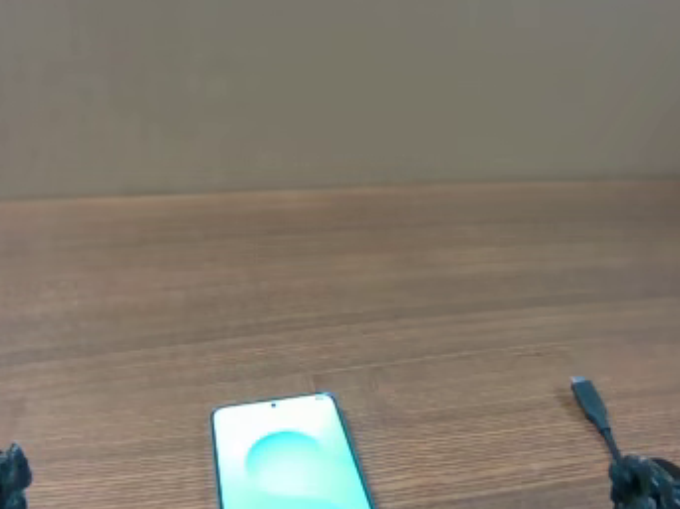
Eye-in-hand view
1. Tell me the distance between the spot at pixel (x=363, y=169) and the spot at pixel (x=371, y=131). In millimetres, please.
approximately 39 mm
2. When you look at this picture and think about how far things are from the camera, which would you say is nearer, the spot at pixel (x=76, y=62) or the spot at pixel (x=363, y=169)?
the spot at pixel (x=76, y=62)
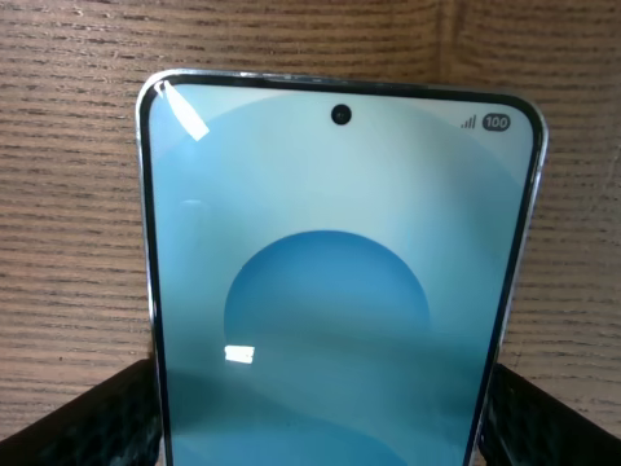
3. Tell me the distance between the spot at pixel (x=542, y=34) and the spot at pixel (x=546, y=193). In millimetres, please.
approximately 29 mm
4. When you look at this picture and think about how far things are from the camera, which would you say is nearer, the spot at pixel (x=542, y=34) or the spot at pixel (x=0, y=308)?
the spot at pixel (x=542, y=34)
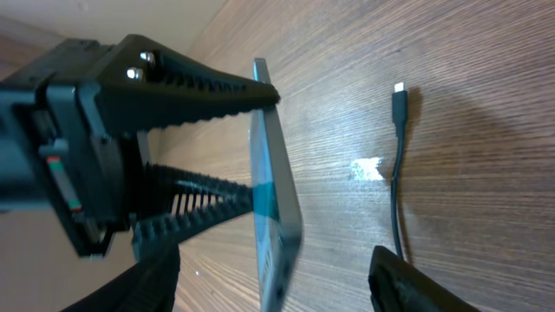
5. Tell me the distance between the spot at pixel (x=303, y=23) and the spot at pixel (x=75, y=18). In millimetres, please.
approximately 620 mm
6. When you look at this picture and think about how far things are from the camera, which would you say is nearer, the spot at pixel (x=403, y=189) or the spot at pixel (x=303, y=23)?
the spot at pixel (x=403, y=189)
